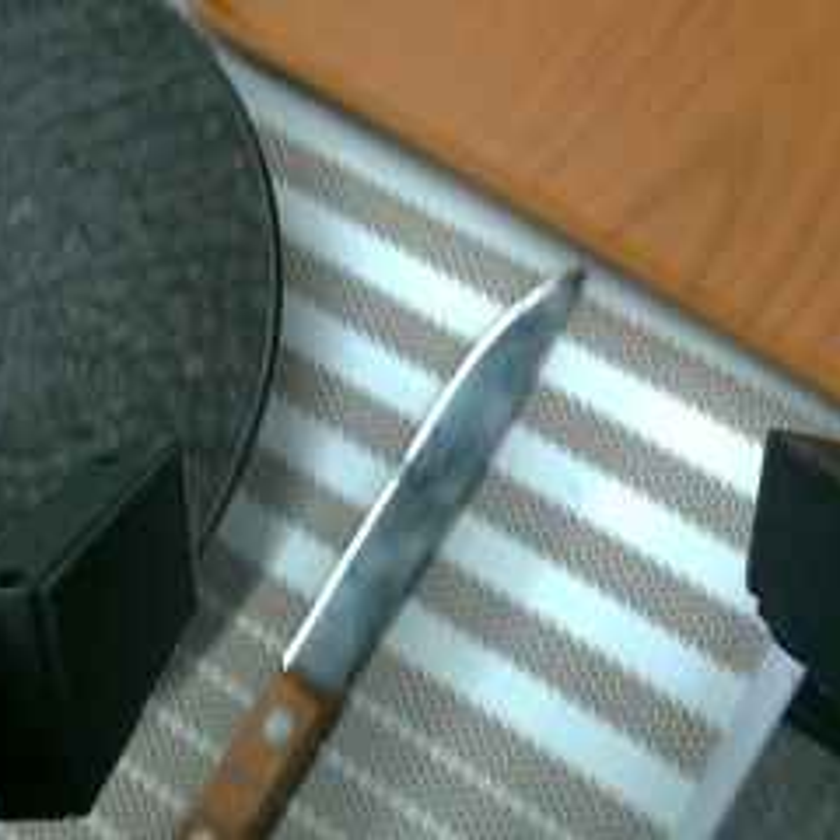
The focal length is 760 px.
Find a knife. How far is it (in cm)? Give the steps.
Location: (414, 526)
Edges: (355, 540), (418, 578)
Size in the image = √((418 - 355)² + (578 - 540)²) = 74 px
Physical size ≈ 1.6 cm
Distance from the camera = focal length · physical size / size in the image = 760 · 1.6 / 74 = 16.4 cm
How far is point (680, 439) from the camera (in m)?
0.17
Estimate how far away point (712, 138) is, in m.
0.18
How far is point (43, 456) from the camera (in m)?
0.17
